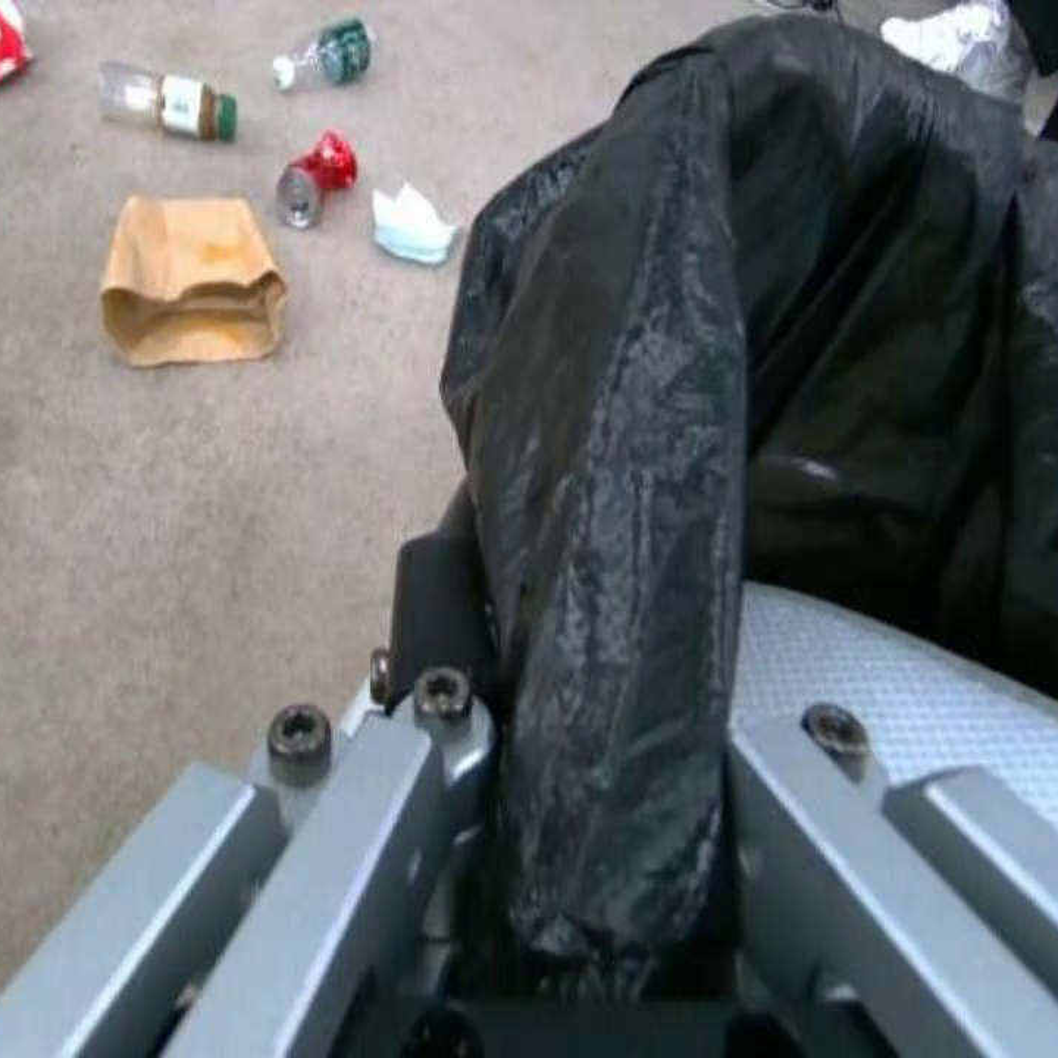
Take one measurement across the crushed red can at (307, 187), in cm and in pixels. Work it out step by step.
Real size: about 11.8 cm
Edges: (279, 217), (350, 145)
Apparent size = sqrt((350 - 279)^2 + (217 - 145)^2) = 101 px
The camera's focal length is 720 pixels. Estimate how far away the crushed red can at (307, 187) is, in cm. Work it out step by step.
Distance = focal length * real size / apparent size = 720 * 11.8 / 101 = 84.1 cm
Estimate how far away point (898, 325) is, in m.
0.177
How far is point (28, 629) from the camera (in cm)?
53.8
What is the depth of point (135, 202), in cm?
68.6
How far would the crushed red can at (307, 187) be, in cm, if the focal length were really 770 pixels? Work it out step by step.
Distance = focal length * real size / apparent size = 770 * 11.8 / 101 = 90.0 cm
